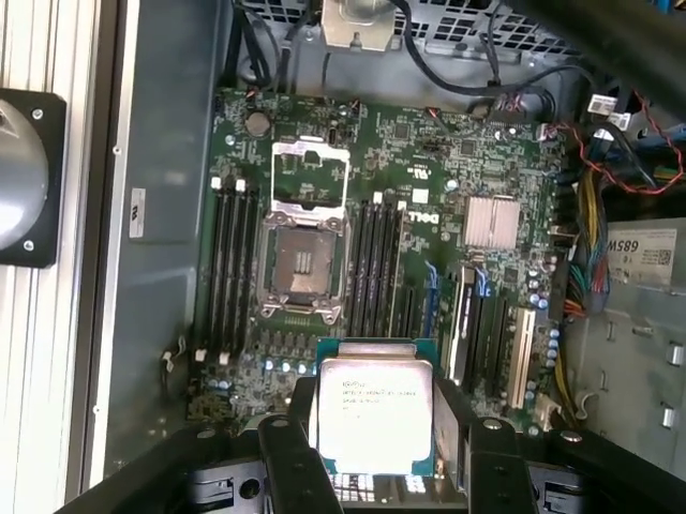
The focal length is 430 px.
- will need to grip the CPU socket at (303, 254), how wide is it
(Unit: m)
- 0.073 m or so.
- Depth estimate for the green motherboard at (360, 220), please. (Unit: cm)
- Depth: 36.2 cm.
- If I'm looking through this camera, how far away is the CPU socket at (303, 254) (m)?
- Around 0.366 m.
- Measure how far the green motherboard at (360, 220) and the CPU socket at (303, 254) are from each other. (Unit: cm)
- Straight line: 5.7 cm.
